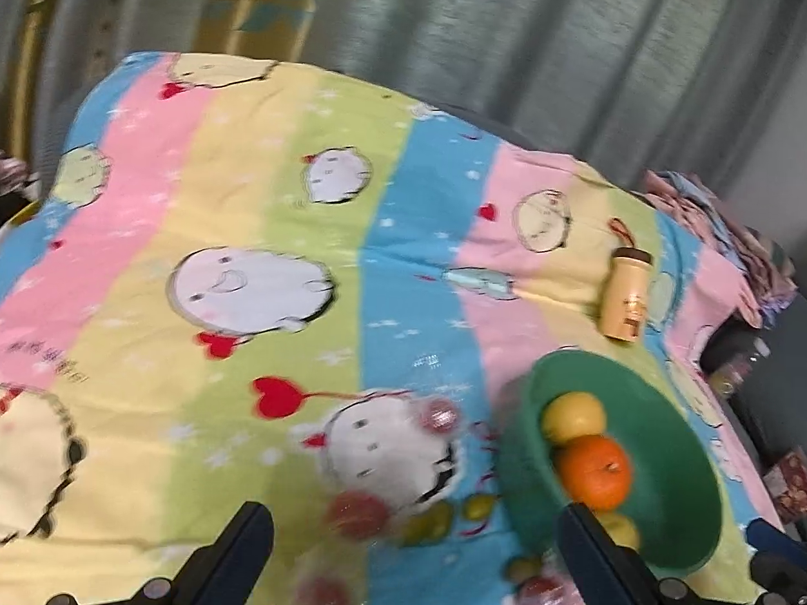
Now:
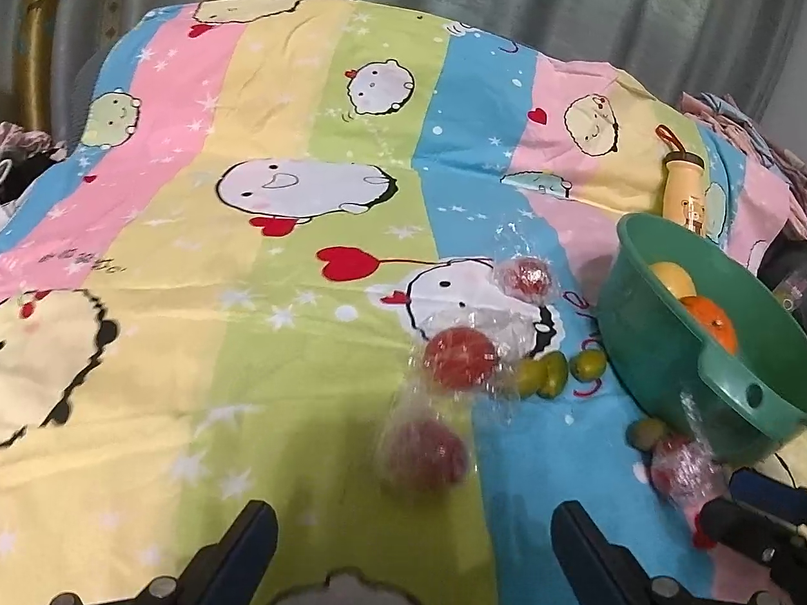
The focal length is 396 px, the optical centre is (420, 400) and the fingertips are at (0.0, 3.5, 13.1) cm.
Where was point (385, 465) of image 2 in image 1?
[292, 603]
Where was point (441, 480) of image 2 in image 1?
out of view
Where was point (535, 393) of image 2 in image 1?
[422, 539]
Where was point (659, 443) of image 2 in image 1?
[526, 582]
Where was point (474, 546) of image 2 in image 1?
out of view
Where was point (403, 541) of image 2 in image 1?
out of view
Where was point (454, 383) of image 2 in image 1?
[349, 537]
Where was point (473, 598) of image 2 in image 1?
out of view
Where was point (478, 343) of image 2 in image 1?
[372, 507]
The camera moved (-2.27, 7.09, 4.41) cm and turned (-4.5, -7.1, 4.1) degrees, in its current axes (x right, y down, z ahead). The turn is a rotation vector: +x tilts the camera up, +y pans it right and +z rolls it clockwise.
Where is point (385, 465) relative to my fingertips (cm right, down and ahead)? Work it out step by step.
In image 1: (292, 603)
Lens distortion: too large to triangulate
Estimated depth ≈ 14.3 cm
Right of the camera = (x − centre x) × depth / focal length = (385 − 420) × 14.3 / 396 = -1.3 cm
Down from the camera = (y − centre y) × depth / focal length = (465 − 400) × 14.3 / 396 = 2.3 cm
Offset = (right, down, depth) − fingertips = (-1.3, 2.3, 14.3) − (0.0, 3.5, 13.1) = (-1.3, -1.2, 1.2) cm
Between the fingers? no
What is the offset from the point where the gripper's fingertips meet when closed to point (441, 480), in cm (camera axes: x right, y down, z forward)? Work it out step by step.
In image 1: out of view, so can't triangulate
Estimated depth ≈ 14.3 cm
Right of the camera = (x − centre x) × depth / focal length = (441 − 420) × 14.3 / 396 = 0.8 cm
Down from the camera = (y − centre y) × depth / focal length = (480 − 400) × 14.3 / 396 = 2.9 cm
Offset = (right, down, depth) − fingertips = (0.8, 2.9, 14.3) − (0.0, 3.5, 13.1) = (0.8, -0.6, 1.2) cm
Between the fingers? maybe
